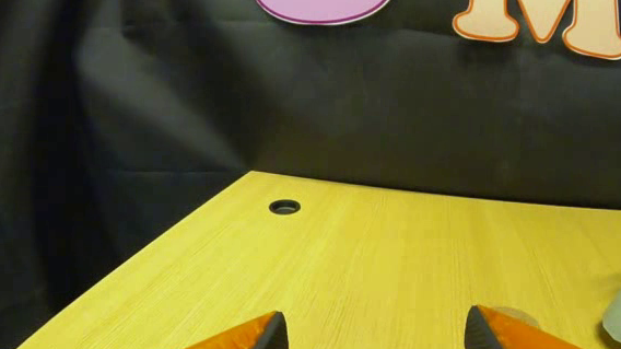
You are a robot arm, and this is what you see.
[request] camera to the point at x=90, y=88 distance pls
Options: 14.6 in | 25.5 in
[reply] 25.5 in
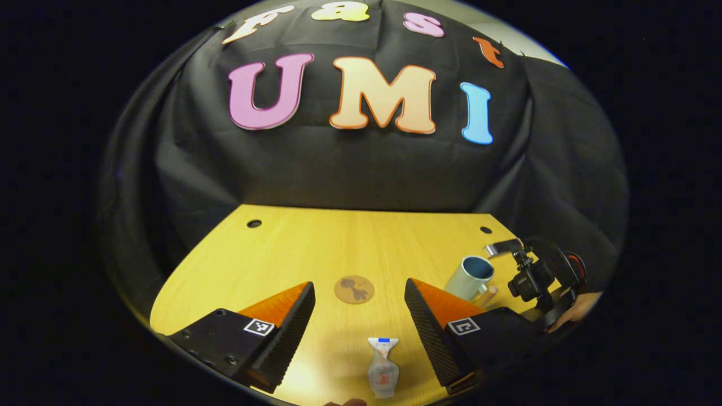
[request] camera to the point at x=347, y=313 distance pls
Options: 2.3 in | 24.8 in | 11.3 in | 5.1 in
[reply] 11.3 in
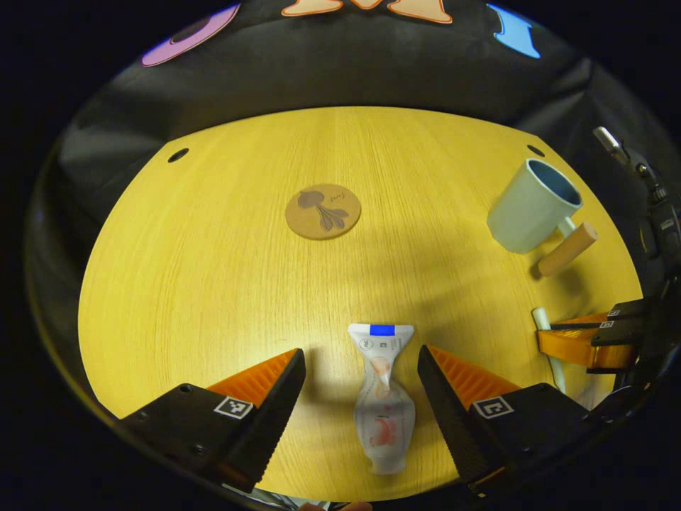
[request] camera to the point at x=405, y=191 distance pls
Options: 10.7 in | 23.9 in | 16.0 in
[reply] 10.7 in
